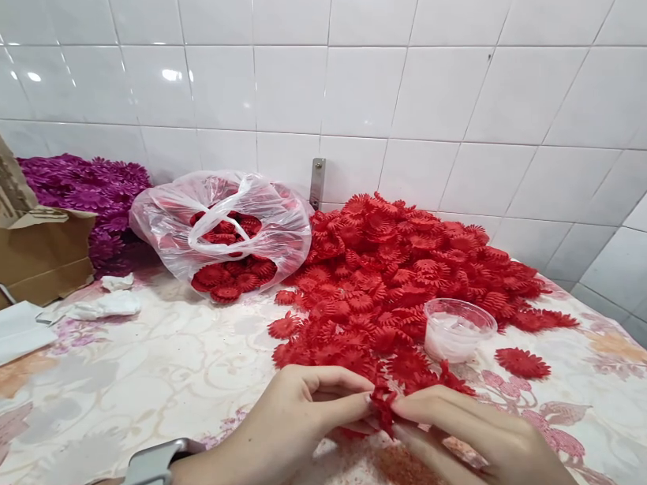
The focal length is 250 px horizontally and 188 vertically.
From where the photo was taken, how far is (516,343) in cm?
32.2

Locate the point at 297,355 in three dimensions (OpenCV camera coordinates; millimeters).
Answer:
(-26, 150, 257)

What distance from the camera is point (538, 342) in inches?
12.98

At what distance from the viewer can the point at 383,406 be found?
17.8 centimetres

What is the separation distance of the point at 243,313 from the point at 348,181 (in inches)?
16.98

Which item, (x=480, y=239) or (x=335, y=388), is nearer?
(x=335, y=388)

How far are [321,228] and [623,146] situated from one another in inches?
25.17

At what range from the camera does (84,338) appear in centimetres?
29.7

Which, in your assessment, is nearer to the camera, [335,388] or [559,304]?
[335,388]

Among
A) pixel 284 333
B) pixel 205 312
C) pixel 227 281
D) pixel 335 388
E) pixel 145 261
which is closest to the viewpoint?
pixel 335 388

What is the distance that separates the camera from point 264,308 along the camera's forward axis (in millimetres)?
360

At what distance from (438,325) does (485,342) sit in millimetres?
96

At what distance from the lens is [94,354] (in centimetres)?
27.3

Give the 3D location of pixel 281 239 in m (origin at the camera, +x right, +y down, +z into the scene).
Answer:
(-0.067, -0.008, 0.398)

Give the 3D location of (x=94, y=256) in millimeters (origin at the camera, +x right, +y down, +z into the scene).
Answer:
(-361, 29, 394)

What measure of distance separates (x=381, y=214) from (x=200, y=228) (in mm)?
279

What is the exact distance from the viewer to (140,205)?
1.249 feet

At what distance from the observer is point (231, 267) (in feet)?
1.350

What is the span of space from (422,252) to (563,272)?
20.56 inches

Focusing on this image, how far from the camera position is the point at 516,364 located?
28.1cm

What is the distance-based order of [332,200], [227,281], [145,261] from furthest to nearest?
[332,200] > [145,261] > [227,281]

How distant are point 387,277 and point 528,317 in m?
0.203

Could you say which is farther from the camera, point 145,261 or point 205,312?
point 145,261
